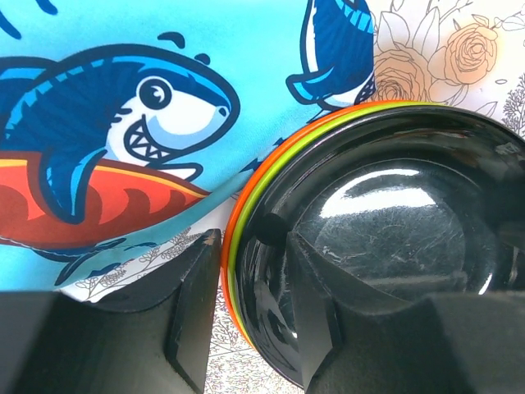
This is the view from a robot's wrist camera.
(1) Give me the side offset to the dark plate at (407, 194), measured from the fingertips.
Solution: right 74 mm
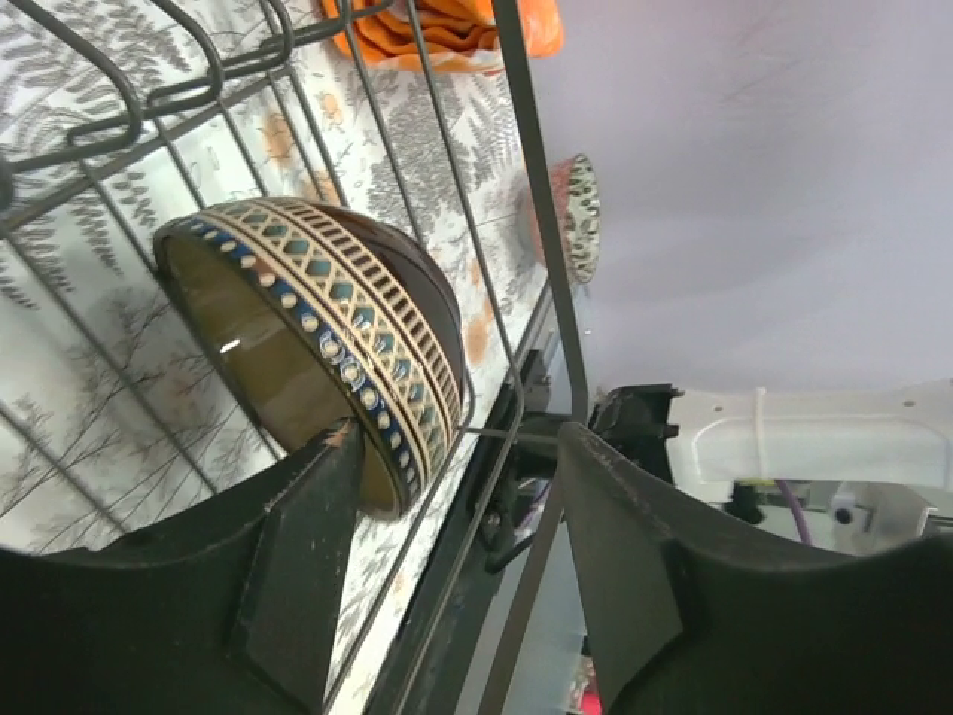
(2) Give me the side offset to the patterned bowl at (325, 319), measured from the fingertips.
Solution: left 29 mm
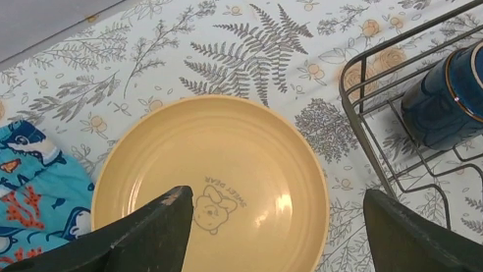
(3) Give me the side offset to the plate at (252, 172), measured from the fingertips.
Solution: left 25 mm
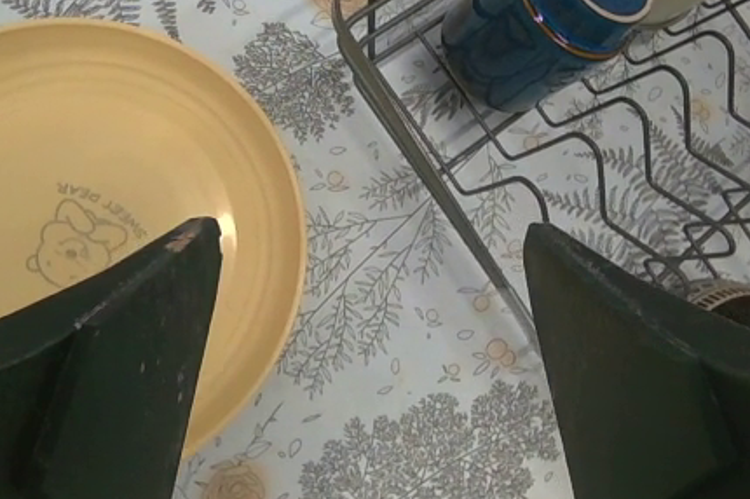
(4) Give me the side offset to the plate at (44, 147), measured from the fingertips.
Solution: left 150 mm
